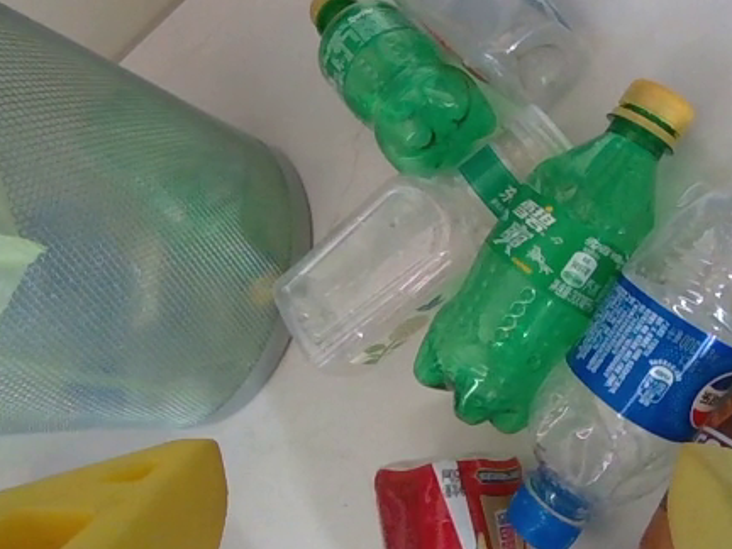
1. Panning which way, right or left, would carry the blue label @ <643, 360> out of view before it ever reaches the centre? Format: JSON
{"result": "left"}
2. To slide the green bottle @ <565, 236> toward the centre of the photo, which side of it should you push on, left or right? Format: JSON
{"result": "right"}
